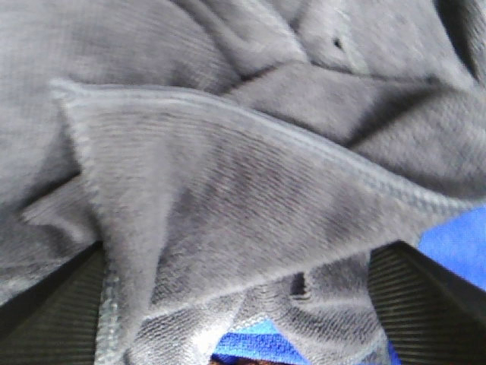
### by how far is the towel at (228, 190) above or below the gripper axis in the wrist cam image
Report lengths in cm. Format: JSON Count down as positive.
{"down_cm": -2.8}

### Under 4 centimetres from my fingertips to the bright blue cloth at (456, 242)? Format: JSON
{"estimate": false}

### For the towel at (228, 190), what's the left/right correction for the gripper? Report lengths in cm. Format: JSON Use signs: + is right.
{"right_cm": -0.4}

